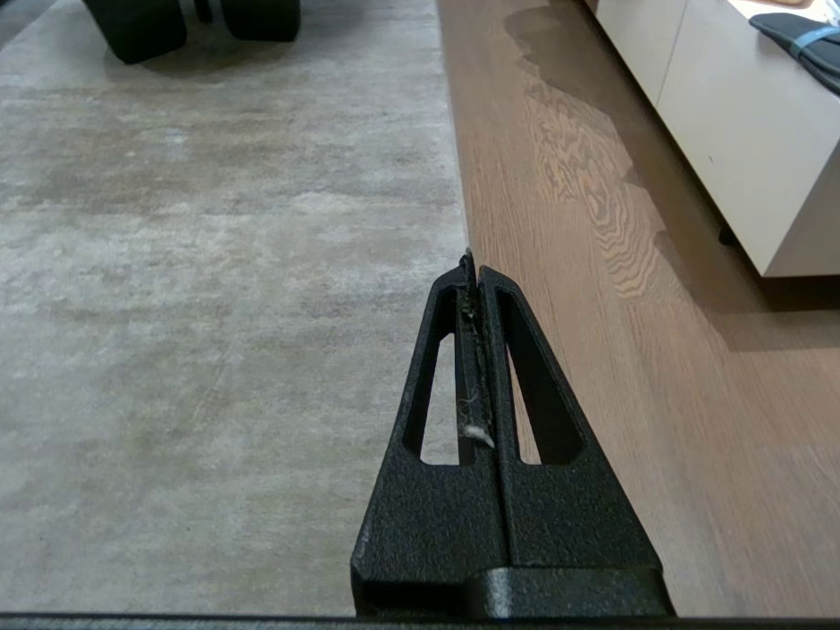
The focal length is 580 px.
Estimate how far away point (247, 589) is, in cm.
74.0
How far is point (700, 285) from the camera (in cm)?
110.1
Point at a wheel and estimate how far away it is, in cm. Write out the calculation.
Location: (270, 16)
Opposite edges: (223, 14), (299, 14)
Size in the image = 299 - 223 = 76 px
True size ~ 24.5 cm
Distance = focal length * true size / size in the image = 580 * 24.5 / 76 = 187.0 cm
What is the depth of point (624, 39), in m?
1.557
